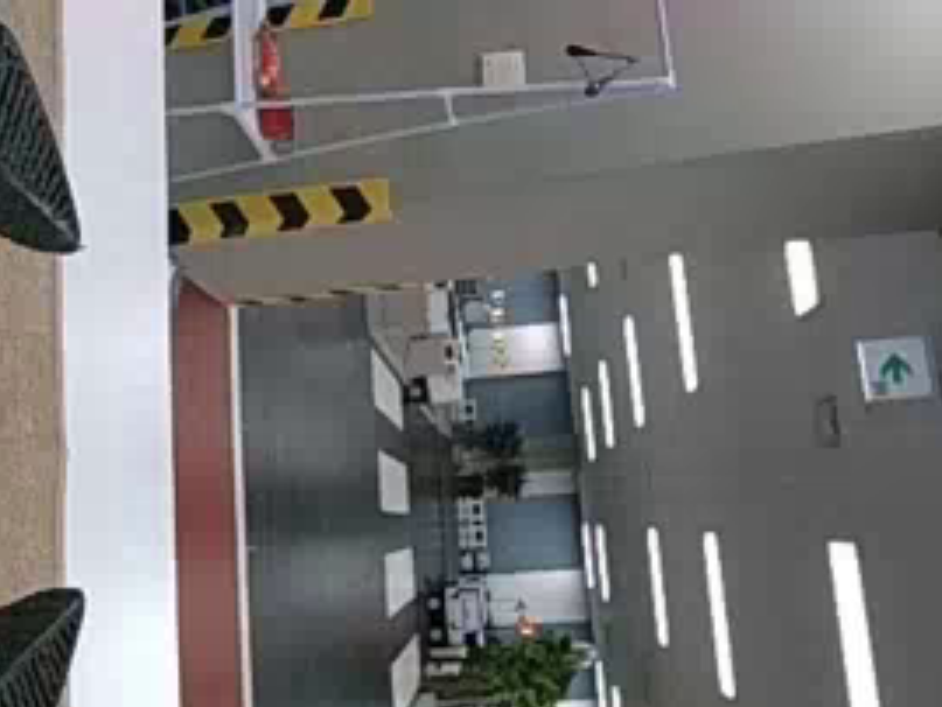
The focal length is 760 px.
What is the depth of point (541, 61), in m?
2.197
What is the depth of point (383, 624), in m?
6.359
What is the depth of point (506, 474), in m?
10.594
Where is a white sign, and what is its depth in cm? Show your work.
Location: (894, 358)
Endpoints: (893, 341), (899, 400)
Apparent size = √((899 − 893)² + (400 − 341)²) = 59 px
Physical size ≈ 22.1 cm
Depth = focal length × physical size / apparent size = 760 × 22.1 / 59 = 284.7 cm
